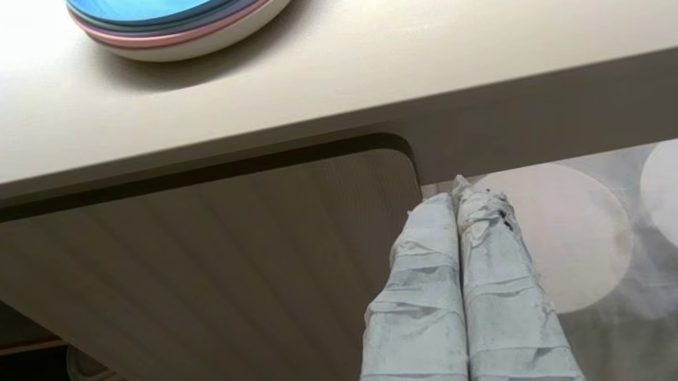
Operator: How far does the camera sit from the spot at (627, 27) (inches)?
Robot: 15 in
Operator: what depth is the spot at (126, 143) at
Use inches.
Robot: 17 in
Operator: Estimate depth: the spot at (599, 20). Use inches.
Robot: 15 in
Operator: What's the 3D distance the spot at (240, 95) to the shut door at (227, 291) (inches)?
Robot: 8 in
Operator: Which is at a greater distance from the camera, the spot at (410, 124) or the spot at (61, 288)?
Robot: the spot at (61, 288)
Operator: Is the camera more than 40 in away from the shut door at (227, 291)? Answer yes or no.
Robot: no
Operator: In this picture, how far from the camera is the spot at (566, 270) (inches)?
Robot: 28 in
